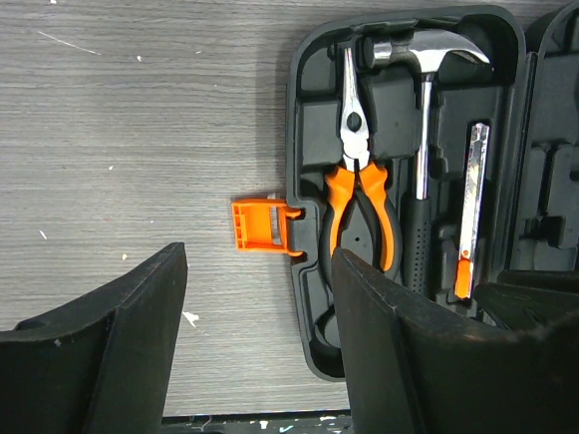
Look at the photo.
Q1. Suppose an object were set at the exact midpoint of the hammer at (424,49) and the flipped-out orange latch at (250,212). Would it show up left of the hammer at (424,49) in the image?
A) yes
B) no
A1. A

Q2. Measured horizontally, which is nearer the right border of the photo: the orange-handled pliers at (355,131) or the flipped-out orange latch at (250,212)?
A) the orange-handled pliers
B) the flipped-out orange latch
A2. A

Q3. If a horizontal line sweeps down the photo from its top edge, which would it touch first, the orange-handled pliers at (355,131) or the hammer at (424,49)?
A) the orange-handled pliers
B) the hammer
A3. B

